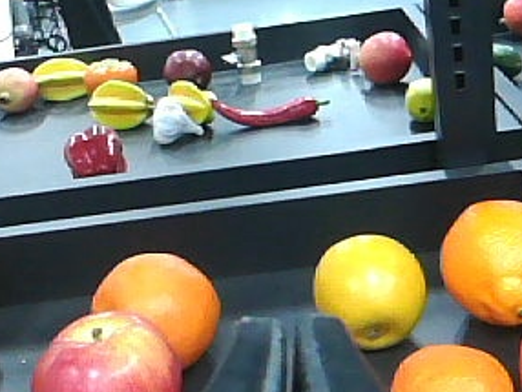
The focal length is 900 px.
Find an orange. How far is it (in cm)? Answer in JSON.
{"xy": [168, 305], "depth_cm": 65.6}
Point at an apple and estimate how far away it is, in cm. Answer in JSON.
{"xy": [106, 387], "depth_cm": 55.9}
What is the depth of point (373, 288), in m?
0.652
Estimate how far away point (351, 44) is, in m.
1.513
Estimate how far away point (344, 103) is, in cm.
133.7
